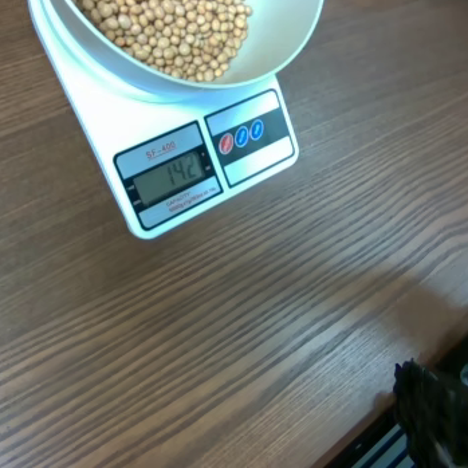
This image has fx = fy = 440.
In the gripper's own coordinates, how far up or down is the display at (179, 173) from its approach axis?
down by 2.7 centimeters
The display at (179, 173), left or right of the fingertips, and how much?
left by 1.8 centimeters
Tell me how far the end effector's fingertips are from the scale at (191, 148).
22.6 centimeters
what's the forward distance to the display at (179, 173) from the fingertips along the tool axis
21.6 centimeters
